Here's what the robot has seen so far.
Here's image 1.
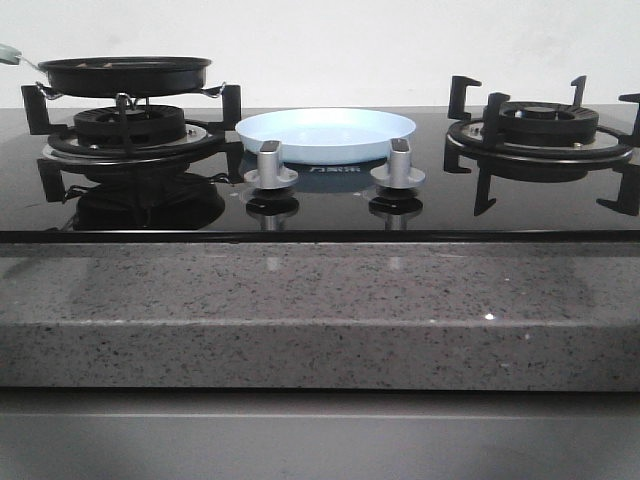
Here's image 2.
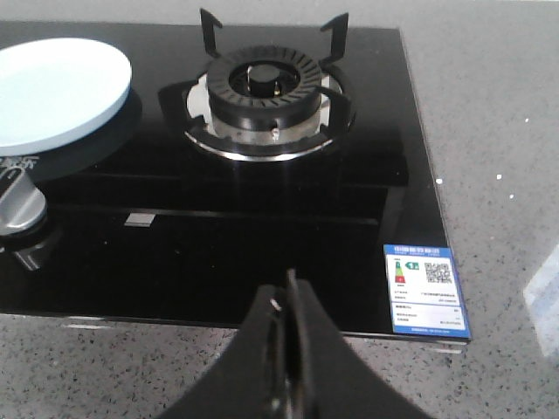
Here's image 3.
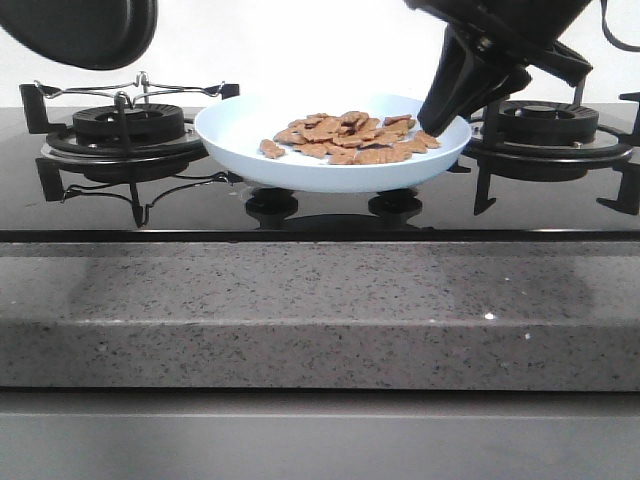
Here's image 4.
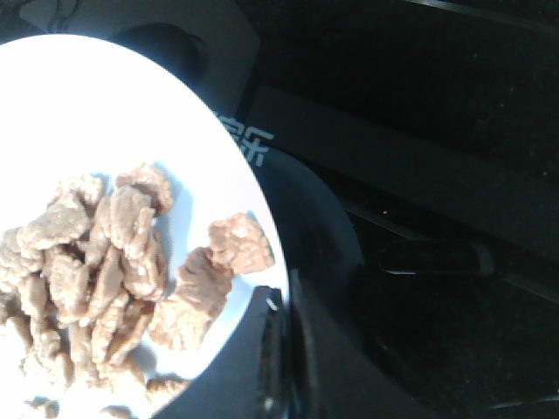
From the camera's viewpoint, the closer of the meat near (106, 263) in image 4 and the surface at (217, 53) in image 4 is the meat near (106, 263) in image 4.
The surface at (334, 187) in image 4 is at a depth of 172 millimeters.
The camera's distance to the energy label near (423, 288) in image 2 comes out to 281 millimeters.
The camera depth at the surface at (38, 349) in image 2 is 267 millimeters.
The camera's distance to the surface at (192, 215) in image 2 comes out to 330 millimeters.
